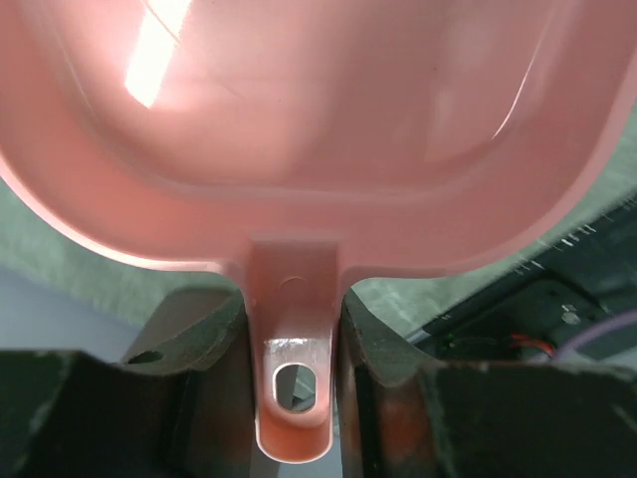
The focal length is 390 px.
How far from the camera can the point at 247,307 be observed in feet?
0.353

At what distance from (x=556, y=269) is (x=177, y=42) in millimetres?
270

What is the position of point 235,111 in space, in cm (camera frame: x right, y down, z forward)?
(-2.3, -3.7, 11.2)

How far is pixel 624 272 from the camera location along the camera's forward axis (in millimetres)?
254

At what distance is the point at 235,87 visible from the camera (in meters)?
0.108

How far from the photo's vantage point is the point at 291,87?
4.23 inches

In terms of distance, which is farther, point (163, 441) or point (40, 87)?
point (40, 87)

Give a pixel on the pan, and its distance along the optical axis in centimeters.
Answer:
(299,100), 10.9 centimeters

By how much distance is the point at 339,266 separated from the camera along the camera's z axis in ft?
0.340

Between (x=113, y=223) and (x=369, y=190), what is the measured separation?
0.240 ft

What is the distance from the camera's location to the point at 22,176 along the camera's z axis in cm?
9.0

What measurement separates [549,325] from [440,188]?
9.56 inches

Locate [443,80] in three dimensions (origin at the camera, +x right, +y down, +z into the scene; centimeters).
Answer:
(3.4, -4.3, 10.4)

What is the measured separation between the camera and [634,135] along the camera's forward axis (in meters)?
0.198

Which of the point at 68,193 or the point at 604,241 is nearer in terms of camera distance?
the point at 68,193

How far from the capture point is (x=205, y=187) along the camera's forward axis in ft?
0.399

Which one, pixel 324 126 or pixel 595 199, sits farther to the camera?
pixel 595 199

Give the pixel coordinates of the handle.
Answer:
(294,378)

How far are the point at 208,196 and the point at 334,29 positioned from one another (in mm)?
60
